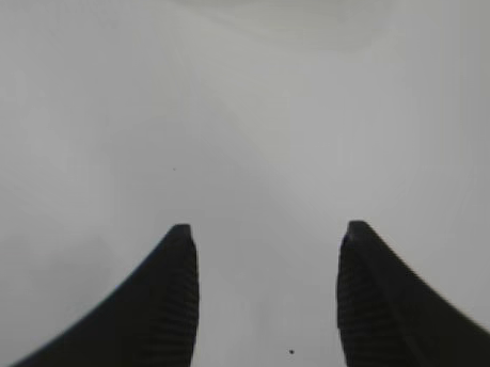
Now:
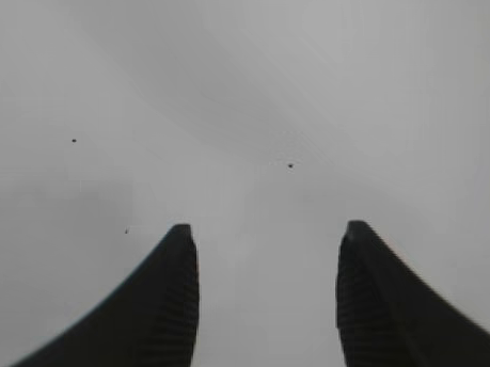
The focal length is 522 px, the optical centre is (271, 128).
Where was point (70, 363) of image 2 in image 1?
on the gripper
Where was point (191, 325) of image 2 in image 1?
on the gripper
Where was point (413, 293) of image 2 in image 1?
on the gripper
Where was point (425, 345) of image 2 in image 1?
on the gripper
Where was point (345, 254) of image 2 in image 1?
on the gripper
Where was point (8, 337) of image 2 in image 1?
out of view
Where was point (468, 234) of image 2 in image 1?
out of view
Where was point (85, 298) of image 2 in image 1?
out of view
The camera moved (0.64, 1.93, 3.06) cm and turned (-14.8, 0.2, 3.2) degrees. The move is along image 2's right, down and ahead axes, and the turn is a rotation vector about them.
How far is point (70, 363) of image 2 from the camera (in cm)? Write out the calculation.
Match in image 1: it moves with the camera, so can't triangulate
Estimated depth ≈ 6.8 cm
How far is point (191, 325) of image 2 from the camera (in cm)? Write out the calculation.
Match in image 1: it moves with the camera, so can't triangulate
Estimated depth ≈ 10.6 cm
